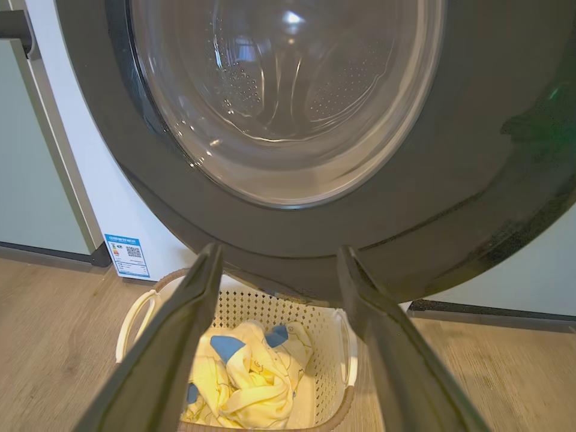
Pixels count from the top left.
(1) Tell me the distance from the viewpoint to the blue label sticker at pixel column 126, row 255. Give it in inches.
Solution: Around 22.1 in
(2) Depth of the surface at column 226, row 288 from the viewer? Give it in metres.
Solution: Around 0.508 m
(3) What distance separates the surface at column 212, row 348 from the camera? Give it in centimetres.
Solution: Around 41.9 cm
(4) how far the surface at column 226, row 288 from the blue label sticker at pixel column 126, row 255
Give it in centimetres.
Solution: Around 21.8 cm
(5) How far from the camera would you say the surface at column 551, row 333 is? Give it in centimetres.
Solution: Around 64.2 cm
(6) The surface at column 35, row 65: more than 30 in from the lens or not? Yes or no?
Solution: No
